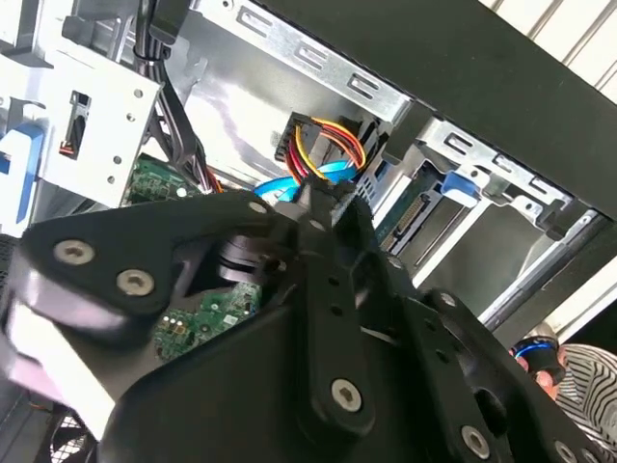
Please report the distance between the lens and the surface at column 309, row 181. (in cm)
The camera is separated from the surface at column 309, row 181 by 14.7 cm.
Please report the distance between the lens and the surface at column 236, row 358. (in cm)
The camera is separated from the surface at column 236, row 358 by 6.9 cm.
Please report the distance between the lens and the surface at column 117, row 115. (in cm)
The camera is separated from the surface at column 117, row 115 by 14.9 cm.
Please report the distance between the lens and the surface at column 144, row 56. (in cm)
The camera is separated from the surface at column 144, row 56 by 16.1 cm.
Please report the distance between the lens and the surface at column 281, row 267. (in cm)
The camera is separated from the surface at column 281, row 267 by 11.1 cm.
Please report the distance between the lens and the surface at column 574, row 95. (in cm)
The camera is separated from the surface at column 574, row 95 by 14.2 cm.
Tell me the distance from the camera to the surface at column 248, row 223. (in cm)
Measured from the camera, the surface at column 248, row 223 is 10.3 cm away.
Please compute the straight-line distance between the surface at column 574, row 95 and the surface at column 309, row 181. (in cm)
The 3D distance between the surface at column 574, row 95 and the surface at column 309, row 181 comes to 10.4 cm.
